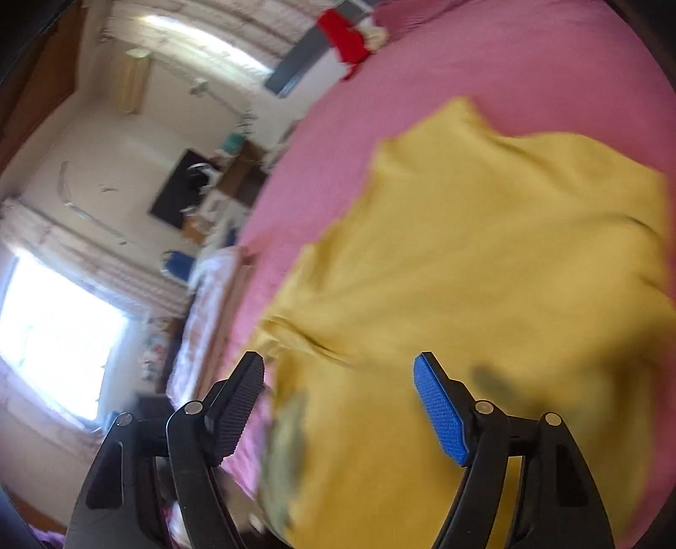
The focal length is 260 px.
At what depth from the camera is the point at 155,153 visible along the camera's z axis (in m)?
1.777

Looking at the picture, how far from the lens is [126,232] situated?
63.13 inches

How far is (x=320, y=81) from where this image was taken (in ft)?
4.373

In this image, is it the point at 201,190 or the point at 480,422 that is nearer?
the point at 480,422

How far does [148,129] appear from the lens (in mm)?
1700

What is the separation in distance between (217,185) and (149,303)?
3.359 ft

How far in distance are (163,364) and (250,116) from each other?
193.0cm

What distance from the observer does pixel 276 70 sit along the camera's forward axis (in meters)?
1.305

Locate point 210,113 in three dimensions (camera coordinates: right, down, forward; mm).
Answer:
(-1115, -1520, 1699)

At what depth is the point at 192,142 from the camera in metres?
1.999

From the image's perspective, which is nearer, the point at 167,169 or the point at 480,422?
the point at 480,422

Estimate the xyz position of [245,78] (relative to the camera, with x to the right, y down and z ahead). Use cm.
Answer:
(-68.8, -155.2, 137.9)

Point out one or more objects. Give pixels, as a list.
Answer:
- yellow garment (486, 274)
- window (55, 328)

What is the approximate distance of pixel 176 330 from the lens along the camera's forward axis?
1.364 metres

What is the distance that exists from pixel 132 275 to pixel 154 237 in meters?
0.464

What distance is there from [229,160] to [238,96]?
1.851 ft

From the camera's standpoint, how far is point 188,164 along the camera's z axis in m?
1.815
